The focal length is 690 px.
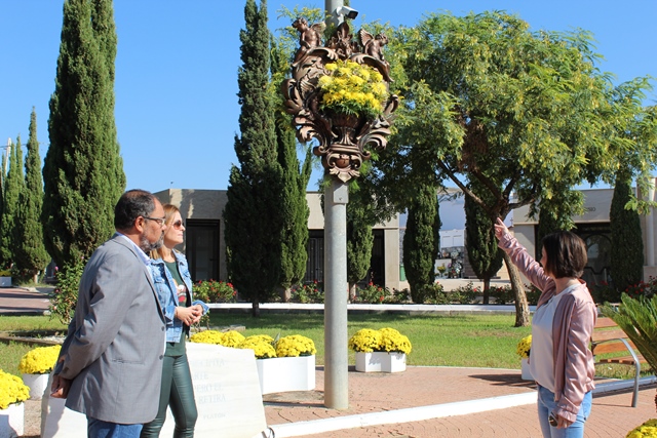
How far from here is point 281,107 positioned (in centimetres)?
768

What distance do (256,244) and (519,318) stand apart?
8.11 m

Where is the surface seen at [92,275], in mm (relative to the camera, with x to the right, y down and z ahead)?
(-1092, 262, 3182)

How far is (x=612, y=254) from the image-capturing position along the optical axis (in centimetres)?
2500

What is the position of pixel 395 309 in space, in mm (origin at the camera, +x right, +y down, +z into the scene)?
(2154, 2894, 22000)

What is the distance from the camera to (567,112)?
1396 cm

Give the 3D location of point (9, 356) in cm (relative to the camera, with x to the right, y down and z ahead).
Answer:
(-492, 213, 1061)

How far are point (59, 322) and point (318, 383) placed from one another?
10195 mm

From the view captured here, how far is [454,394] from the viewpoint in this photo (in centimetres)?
812

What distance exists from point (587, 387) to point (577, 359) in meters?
0.17

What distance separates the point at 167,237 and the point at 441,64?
37.9 ft

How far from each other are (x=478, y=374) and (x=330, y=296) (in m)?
3.62

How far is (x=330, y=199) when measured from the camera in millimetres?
7176

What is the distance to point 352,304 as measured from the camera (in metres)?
23.8

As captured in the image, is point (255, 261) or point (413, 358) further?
point (255, 261)

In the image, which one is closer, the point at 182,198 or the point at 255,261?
the point at 255,261

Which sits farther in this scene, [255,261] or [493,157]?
[255,261]

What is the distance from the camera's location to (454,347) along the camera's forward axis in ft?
42.5

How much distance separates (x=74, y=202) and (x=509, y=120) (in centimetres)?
912

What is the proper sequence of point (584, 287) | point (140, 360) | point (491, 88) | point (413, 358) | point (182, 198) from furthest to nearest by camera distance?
1. point (182, 198)
2. point (491, 88)
3. point (413, 358)
4. point (584, 287)
5. point (140, 360)

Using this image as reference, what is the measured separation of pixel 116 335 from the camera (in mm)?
3152

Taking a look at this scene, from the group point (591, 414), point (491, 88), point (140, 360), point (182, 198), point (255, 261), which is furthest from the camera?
point (182, 198)

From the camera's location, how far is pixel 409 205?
17.7m
